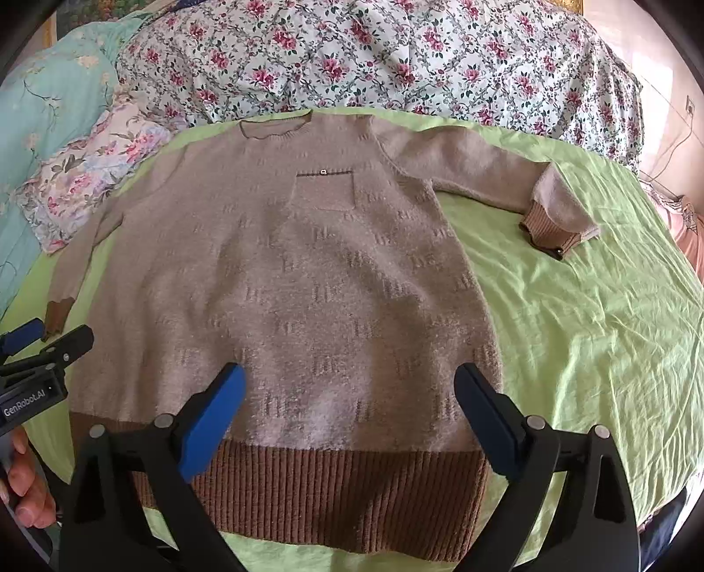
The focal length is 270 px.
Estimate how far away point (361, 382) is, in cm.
19.0
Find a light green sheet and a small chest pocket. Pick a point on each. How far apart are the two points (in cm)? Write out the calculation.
Light green sheet: pixel (575, 368), depth ≈ 16.0 cm
Small chest pocket: pixel (324, 189), depth ≈ 34.0 cm
Difference in the image plane ≈ 29.9 cm
Depth difference = 34.0 − 16.0 = 18.0 cm
Total distance = √(difference in the image plane² + depth difference²) = √(29.9² + 18.0²) = 34.9 cm
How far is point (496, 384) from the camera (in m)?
0.162
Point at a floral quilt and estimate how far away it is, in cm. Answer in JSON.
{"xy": [394, 62], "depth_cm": 37.6}
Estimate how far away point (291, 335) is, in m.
0.215
